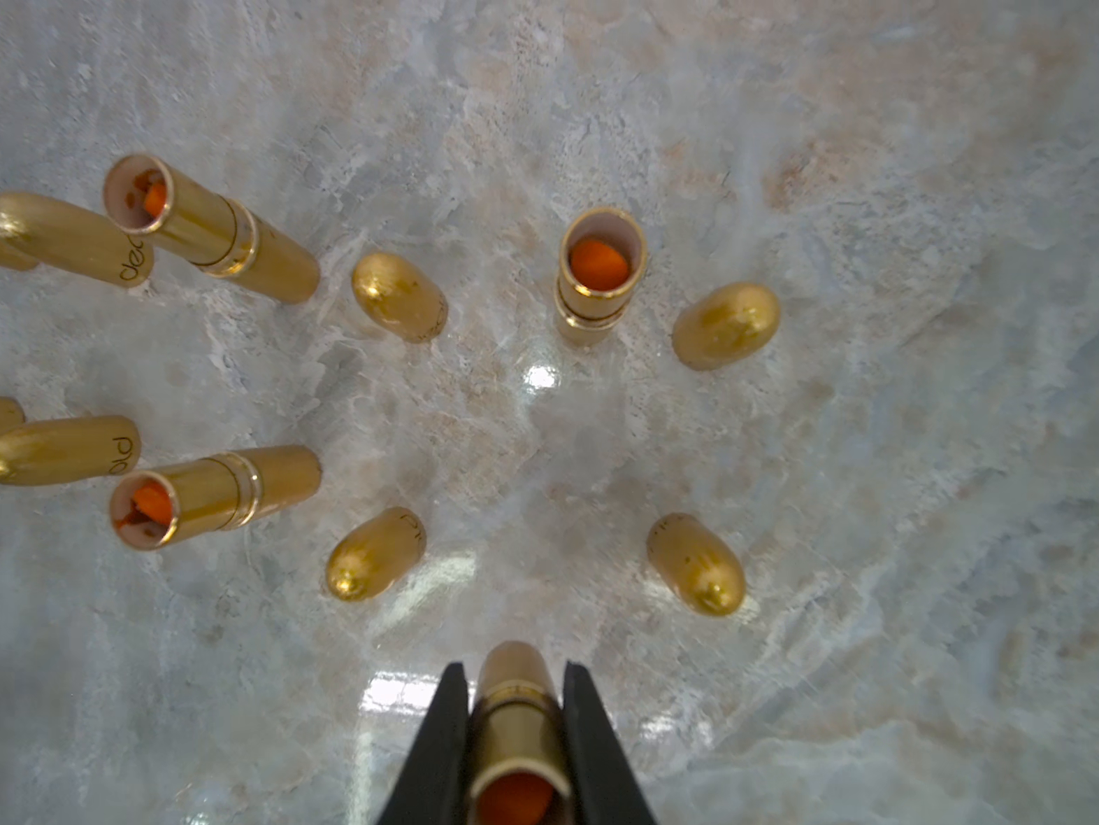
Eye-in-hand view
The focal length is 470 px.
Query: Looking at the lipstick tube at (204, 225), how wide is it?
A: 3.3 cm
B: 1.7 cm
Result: B
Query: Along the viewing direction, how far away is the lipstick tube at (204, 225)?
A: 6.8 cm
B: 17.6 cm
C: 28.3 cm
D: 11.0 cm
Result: D
